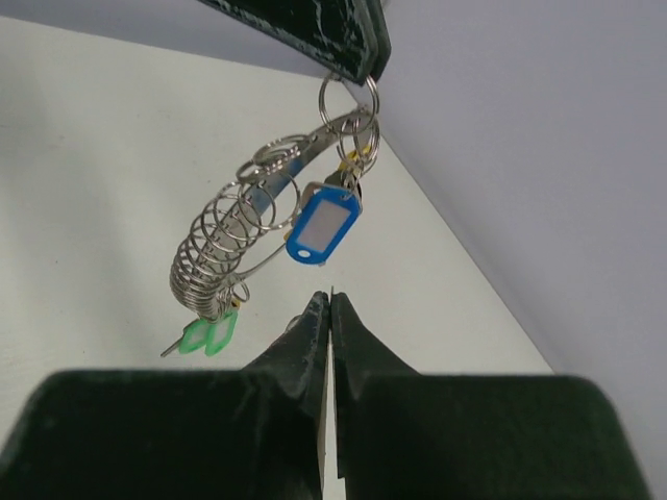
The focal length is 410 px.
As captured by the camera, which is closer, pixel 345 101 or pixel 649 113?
pixel 649 113

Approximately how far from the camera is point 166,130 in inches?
21.23

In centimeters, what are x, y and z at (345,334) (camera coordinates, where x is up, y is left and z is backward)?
(-2.0, -0.3, -10.1)

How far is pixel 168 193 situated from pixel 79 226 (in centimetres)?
10.7

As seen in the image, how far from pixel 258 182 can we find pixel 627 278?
0.633 meters

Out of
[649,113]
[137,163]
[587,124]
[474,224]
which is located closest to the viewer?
[137,163]

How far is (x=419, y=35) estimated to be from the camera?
0.773 metres

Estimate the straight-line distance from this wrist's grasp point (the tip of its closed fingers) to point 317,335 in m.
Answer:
0.049

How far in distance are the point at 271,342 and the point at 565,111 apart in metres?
0.550

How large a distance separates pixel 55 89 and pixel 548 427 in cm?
61.7

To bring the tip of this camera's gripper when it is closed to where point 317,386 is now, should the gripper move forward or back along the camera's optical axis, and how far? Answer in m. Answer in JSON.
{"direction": "back", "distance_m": 0.083}

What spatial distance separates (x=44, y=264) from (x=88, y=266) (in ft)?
0.111

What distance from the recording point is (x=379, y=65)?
13.0cm

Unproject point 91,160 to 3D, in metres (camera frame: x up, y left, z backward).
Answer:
(0.103, 0.273, -0.450)

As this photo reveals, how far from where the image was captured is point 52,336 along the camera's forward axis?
327 millimetres

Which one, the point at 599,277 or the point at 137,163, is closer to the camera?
the point at 137,163

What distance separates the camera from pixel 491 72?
2.241 ft

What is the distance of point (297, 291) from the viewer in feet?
1.598

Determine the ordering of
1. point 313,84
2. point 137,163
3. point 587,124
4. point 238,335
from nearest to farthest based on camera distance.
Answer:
point 238,335 < point 137,163 < point 587,124 < point 313,84

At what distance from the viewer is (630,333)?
58.9cm

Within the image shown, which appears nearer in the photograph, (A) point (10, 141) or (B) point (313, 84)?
(A) point (10, 141)

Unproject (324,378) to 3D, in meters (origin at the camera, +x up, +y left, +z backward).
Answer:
(-0.023, 0.002, -0.074)

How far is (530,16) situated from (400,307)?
500 millimetres

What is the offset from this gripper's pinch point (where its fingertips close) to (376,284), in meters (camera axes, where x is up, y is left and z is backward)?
(-0.027, -0.059, -0.415)

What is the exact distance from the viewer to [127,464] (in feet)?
0.097

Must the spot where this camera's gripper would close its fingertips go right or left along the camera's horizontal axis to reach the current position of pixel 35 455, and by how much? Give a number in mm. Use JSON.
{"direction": "left", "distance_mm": 21}

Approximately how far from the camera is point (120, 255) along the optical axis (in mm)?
399
